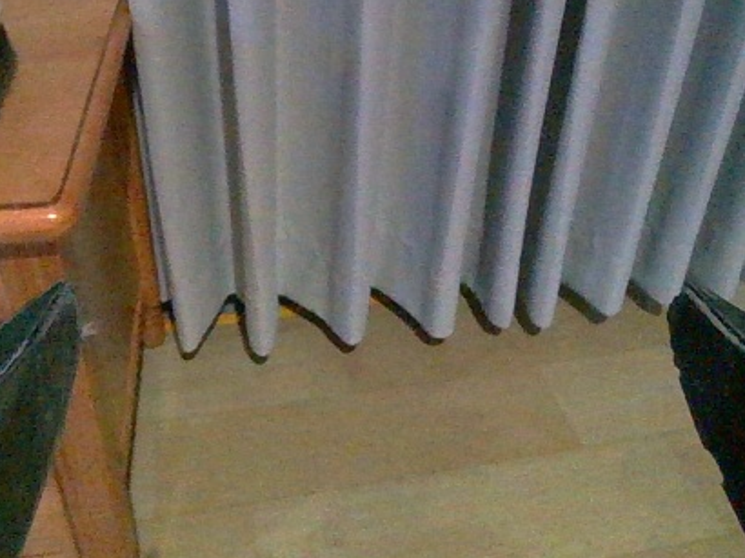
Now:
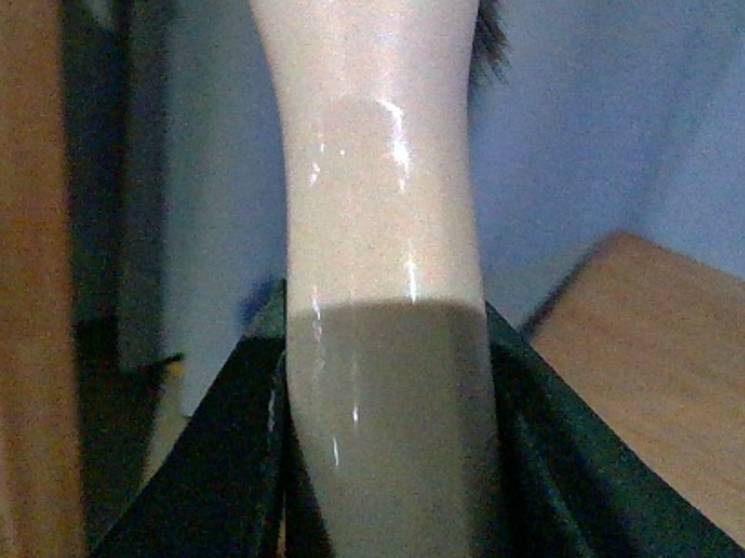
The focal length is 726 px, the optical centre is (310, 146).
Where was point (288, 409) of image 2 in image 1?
on the gripper
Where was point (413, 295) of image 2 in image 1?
moved
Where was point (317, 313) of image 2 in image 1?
moved
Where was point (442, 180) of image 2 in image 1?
moved
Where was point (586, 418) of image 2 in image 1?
on the gripper
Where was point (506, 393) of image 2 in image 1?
on the gripper
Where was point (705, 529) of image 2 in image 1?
on the gripper
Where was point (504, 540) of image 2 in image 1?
on the gripper
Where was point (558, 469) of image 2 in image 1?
on the gripper
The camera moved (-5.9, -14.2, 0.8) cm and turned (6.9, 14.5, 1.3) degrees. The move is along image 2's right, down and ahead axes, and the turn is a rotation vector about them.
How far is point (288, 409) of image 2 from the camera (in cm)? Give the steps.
Match in image 1: it moves with the camera, so can't triangulate
Estimated depth ≈ 8.0 cm
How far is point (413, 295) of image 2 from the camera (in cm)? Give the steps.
Match in image 1: it moved, so can't triangulate
Estimated depth ≈ 7.7 cm
